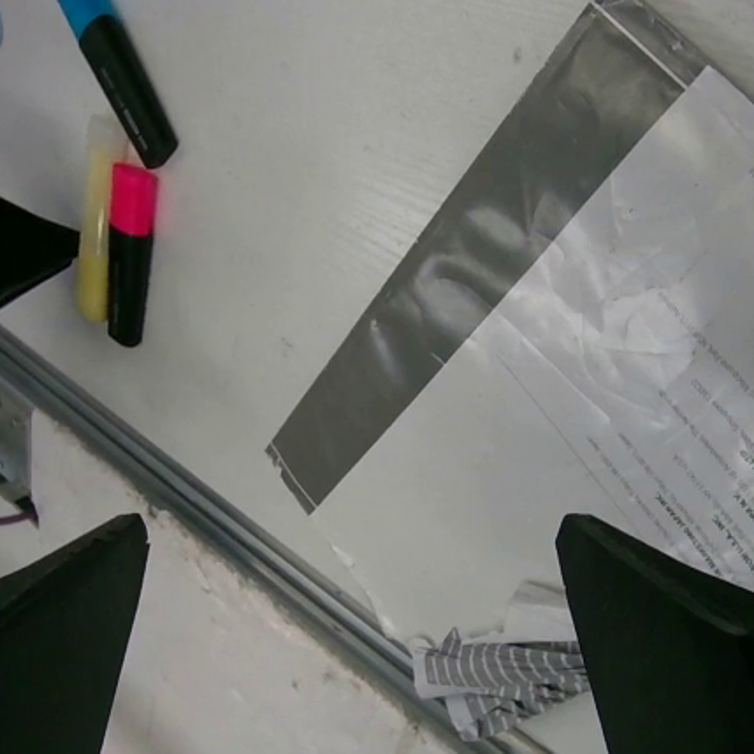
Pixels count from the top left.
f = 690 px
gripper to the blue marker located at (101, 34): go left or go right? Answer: left
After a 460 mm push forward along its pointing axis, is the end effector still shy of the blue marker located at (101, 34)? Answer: No.
